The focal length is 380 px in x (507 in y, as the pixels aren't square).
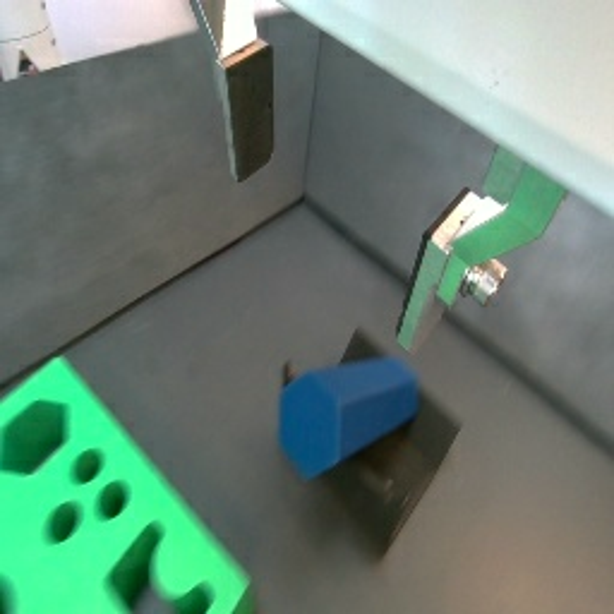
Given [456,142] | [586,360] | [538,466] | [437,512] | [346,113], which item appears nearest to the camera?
[437,512]

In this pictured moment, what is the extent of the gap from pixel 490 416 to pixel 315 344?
0.615ft

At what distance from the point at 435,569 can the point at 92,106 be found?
48.5 centimetres

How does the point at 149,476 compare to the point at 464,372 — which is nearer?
the point at 149,476

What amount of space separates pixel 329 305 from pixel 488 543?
240 millimetres

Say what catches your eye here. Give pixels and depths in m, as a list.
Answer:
- bar (348, 413): 0.230 m

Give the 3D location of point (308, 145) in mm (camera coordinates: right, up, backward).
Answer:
(13, 189, -573)

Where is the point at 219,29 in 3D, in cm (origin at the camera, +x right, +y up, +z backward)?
(-2.9, 7.5, -13.3)

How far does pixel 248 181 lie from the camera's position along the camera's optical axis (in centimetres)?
51.6

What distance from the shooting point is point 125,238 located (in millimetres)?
429

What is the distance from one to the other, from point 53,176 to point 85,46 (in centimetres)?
55.9

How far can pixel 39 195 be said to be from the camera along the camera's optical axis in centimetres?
38.6

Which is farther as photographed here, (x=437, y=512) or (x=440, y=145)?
(x=440, y=145)

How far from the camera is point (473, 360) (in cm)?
41.5

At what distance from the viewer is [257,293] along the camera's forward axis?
45.9 cm

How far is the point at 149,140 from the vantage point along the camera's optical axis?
1.469ft

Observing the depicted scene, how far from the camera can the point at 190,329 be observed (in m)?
0.422

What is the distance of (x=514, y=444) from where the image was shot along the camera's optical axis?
0.360 meters
